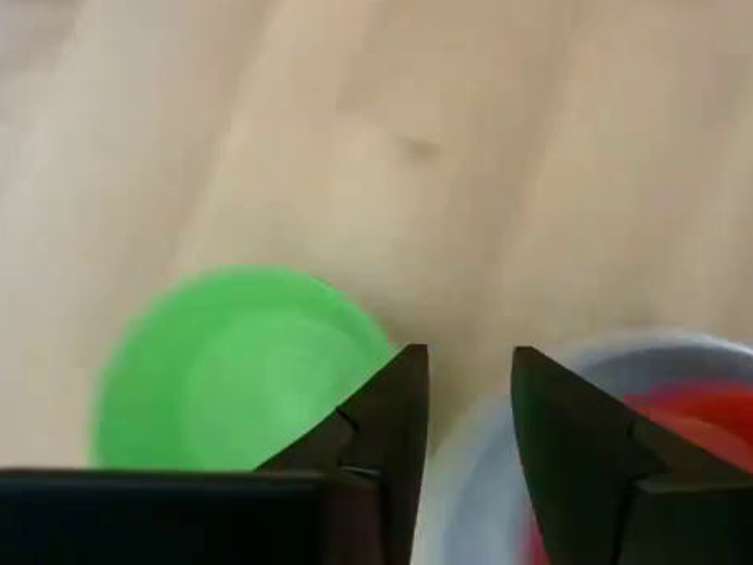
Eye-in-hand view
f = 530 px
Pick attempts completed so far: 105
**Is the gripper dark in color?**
Yes, the gripper is black or very dark.

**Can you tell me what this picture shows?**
A dark two-fingered gripper is over a pale wood-look surface, with a round green dish on the left and a grayish bowl holding something red on the right.

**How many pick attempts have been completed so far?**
105 pick attempts

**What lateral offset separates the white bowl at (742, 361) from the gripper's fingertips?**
Right by 115mm

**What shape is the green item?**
The green item is round.

